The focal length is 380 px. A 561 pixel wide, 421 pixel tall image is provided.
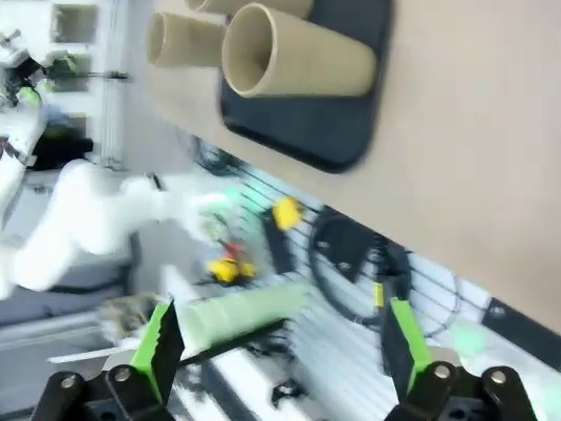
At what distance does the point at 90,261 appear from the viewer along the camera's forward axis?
423.4 cm

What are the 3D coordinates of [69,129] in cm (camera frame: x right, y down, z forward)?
(-222.1, -84.7, 353.3)

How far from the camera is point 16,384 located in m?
2.529

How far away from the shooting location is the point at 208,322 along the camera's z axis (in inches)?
25.31

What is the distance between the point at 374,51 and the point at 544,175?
234 mm

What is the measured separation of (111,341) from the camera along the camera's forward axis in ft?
9.839

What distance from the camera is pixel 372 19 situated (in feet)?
1.308

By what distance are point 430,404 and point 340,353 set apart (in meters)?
0.696

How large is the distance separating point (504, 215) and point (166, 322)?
325 millimetres

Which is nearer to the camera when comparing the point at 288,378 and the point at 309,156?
the point at 309,156

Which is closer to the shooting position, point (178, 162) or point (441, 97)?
point (441, 97)

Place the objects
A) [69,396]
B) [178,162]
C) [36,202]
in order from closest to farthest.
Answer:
[69,396], [178,162], [36,202]

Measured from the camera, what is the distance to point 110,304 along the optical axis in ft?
11.376

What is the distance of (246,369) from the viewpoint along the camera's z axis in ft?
3.053

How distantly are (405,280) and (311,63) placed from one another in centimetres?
38.5

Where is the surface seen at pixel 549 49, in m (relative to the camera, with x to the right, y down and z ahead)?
(0.242, -0.143, 0.259)

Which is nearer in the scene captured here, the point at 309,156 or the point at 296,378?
the point at 309,156

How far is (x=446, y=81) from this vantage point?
35.0 cm

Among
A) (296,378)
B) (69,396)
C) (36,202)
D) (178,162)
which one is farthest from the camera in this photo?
(36,202)

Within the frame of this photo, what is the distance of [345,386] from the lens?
722 mm

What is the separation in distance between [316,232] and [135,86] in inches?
132.22

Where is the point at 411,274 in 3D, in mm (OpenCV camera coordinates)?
(213, 104, 588)

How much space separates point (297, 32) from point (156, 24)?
30.6 cm
